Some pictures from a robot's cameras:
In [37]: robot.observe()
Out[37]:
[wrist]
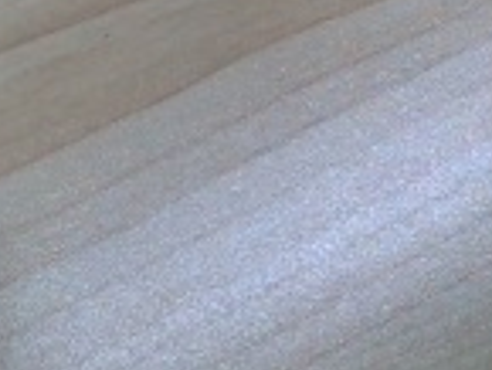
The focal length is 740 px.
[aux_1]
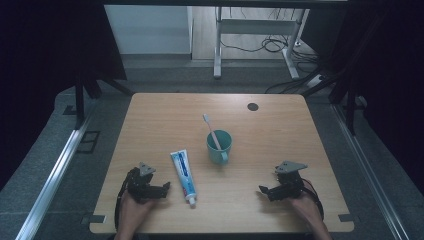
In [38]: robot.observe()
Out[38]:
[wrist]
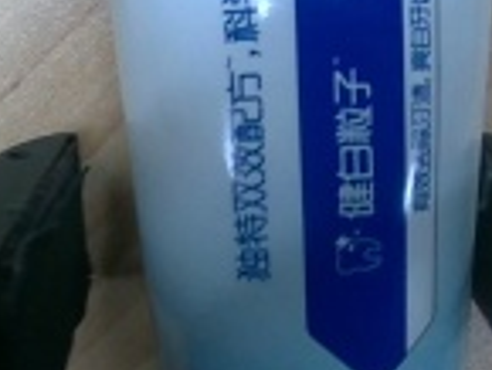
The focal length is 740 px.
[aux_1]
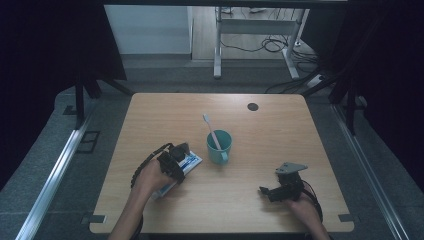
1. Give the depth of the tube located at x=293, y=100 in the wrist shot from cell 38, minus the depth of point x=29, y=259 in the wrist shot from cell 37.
-26 millimeters
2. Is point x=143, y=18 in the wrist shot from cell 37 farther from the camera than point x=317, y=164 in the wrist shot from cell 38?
yes
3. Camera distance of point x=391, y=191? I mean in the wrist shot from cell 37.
approximately 107 millimeters
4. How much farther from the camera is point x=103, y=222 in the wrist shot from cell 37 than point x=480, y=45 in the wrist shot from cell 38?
30 millimeters
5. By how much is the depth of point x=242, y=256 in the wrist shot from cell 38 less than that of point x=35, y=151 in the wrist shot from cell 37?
31 millimeters
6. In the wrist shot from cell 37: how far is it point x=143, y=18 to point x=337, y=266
approximately 50 millimeters
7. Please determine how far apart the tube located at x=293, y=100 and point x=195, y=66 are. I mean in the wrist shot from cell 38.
approximately 11 millimeters
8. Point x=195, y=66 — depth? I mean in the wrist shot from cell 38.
approximately 70 millimeters
